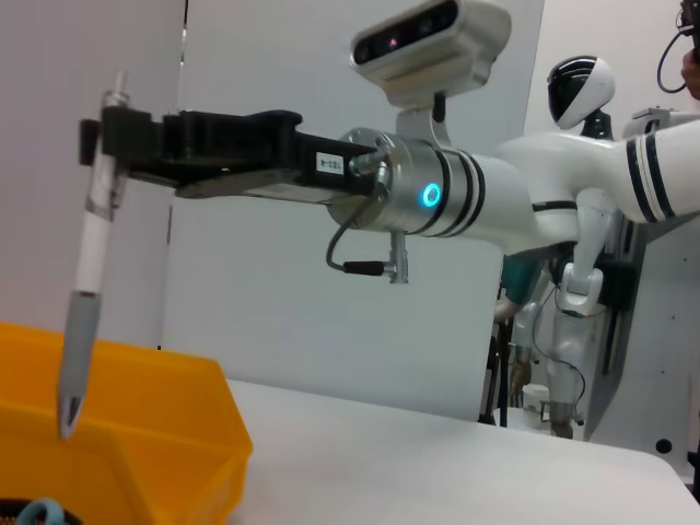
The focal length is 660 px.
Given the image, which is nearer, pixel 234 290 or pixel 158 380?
pixel 158 380

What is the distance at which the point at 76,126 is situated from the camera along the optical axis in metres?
0.594

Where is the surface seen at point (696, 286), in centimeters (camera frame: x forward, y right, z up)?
(180.3, 94.7, -5.6)

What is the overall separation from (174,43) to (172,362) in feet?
1.385

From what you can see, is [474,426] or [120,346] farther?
[474,426]

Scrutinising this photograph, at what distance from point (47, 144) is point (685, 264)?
1702 mm

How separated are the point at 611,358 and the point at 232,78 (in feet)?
4.889

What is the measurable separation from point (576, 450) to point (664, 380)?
1300 mm

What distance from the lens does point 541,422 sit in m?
1.876

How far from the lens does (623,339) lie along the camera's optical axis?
1860mm

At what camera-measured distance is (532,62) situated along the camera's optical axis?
0.728 m

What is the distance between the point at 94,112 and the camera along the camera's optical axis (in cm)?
62.1

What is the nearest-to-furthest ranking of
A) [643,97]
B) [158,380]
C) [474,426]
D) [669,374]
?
[158,380] → [474,426] → [669,374] → [643,97]

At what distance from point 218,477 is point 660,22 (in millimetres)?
2303

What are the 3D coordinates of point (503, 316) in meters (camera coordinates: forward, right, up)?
(1.547, 0.374, -0.120)

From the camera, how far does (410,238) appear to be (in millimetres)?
767

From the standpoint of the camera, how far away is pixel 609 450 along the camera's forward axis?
28.68 inches

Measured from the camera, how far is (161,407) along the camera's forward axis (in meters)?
0.491

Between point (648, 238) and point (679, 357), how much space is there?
33.6 cm

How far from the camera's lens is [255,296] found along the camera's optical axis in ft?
2.656

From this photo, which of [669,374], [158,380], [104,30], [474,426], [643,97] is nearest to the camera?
[158,380]

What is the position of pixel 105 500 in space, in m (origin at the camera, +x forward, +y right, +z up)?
(0.368, -0.129, -0.129)

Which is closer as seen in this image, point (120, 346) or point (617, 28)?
point (120, 346)
